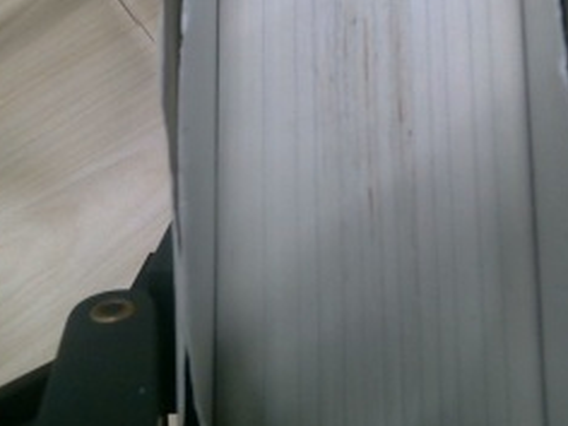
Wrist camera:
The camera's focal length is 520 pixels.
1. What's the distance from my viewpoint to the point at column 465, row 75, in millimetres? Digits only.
63
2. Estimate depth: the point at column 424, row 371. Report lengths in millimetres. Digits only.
62
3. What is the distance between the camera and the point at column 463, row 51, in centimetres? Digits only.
6.3
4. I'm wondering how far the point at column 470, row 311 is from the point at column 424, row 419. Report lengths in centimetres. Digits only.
1.4
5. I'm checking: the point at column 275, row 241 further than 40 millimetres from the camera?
yes
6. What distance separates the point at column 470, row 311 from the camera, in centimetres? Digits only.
6.2
